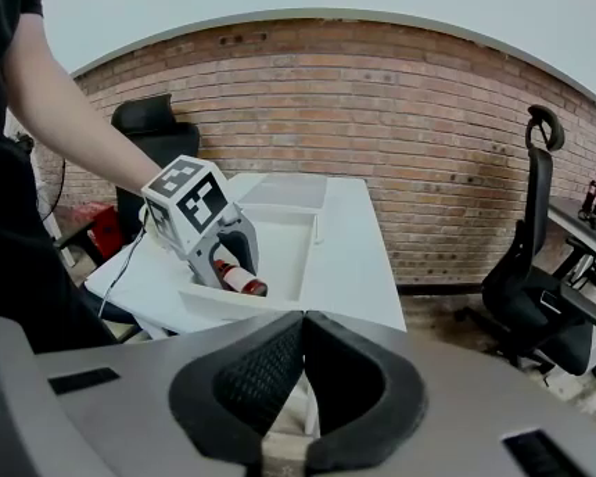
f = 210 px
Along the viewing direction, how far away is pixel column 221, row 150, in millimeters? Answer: about 960 mm
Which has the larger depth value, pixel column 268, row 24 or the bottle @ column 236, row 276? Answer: pixel column 268, row 24
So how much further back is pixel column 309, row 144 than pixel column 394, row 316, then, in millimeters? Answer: about 592 mm
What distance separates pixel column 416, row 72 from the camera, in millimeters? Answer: about 650 mm
